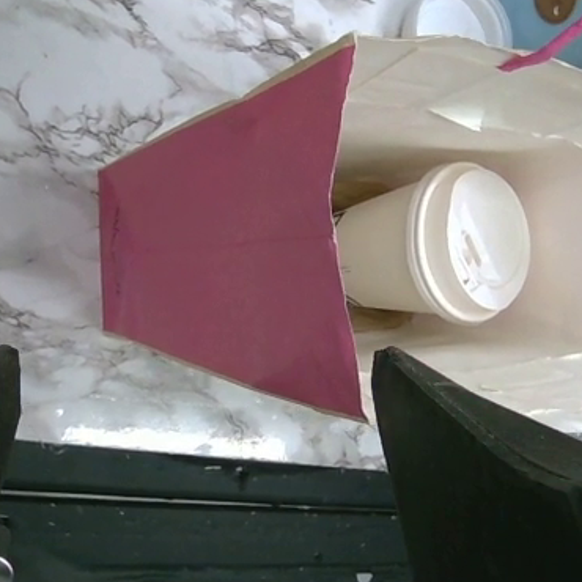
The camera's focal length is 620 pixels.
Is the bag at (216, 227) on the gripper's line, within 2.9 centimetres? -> no
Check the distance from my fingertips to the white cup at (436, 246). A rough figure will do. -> Approximately 21 centimetres.
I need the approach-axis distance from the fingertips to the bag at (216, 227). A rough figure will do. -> Approximately 9 centimetres.
